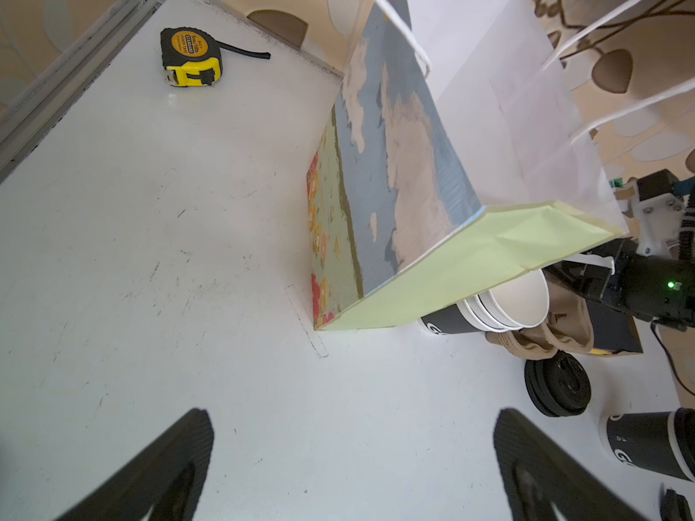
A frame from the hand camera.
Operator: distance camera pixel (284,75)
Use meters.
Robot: 0.461 m
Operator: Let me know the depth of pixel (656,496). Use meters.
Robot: 0.457 m
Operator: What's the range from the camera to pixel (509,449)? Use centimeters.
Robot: 8.6 cm
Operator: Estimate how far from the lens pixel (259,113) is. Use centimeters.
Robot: 41.8 cm
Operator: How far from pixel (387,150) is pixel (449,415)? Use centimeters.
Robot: 32.6 cm
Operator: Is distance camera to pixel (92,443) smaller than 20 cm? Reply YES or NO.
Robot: NO
